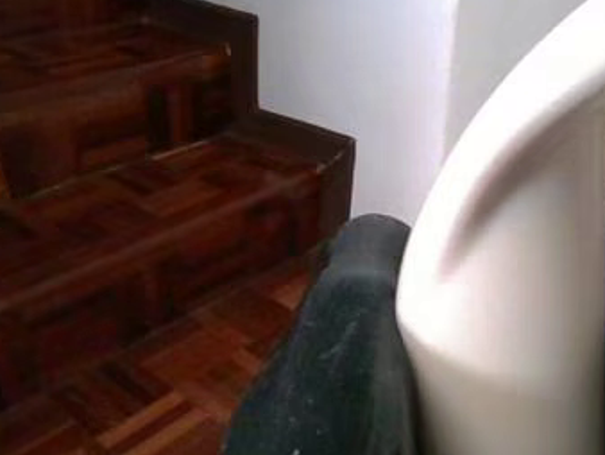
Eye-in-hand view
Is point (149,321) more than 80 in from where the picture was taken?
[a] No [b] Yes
a
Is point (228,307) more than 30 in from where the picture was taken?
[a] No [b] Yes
b
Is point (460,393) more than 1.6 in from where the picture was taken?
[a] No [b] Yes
b
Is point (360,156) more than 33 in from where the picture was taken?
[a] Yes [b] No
a
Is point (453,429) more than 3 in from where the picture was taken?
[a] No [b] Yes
a
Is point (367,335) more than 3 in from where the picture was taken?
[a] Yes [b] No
b
